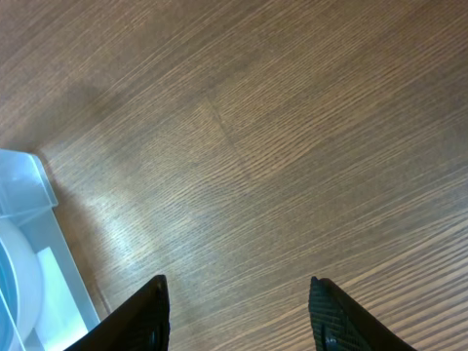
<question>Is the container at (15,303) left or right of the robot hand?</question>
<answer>left</answer>
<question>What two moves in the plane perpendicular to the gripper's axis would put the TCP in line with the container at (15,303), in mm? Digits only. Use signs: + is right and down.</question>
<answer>[-224, 166]</answer>
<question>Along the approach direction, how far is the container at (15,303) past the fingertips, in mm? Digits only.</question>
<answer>148</answer>
